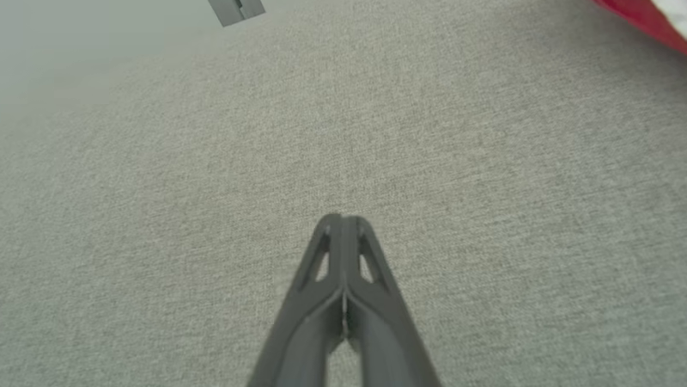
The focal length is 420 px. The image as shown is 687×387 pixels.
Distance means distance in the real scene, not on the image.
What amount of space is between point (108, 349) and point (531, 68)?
231 millimetres

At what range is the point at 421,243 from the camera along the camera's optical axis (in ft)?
0.533

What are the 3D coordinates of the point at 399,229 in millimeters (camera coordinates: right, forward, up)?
(22, 169, -14)

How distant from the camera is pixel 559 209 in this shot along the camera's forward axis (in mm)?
154

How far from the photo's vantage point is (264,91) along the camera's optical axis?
268 mm

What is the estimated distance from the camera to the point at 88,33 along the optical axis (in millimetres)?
692

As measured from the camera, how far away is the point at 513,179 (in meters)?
0.168

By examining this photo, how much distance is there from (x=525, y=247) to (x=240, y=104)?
7.47 inches

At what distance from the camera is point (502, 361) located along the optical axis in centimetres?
13.0

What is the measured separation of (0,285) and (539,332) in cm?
27.5

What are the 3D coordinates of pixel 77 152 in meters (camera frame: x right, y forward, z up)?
(-0.198, 0.304, 0.030)

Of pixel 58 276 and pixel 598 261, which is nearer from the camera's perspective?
pixel 598 261

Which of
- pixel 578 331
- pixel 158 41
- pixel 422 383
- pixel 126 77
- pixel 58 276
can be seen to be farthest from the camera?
pixel 158 41

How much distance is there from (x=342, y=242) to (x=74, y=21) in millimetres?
796

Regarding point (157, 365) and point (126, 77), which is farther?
point (126, 77)

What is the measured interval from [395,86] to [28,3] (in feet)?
2.399

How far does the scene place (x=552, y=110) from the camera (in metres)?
0.184

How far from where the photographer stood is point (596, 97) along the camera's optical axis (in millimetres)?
181

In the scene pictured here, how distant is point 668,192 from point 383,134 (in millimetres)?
113

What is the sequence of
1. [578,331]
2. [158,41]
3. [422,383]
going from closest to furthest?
[422,383] → [578,331] → [158,41]

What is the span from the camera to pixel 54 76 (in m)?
0.739

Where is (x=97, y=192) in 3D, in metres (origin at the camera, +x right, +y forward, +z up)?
(-0.153, 0.255, 0.001)

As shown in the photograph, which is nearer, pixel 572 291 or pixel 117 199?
pixel 572 291
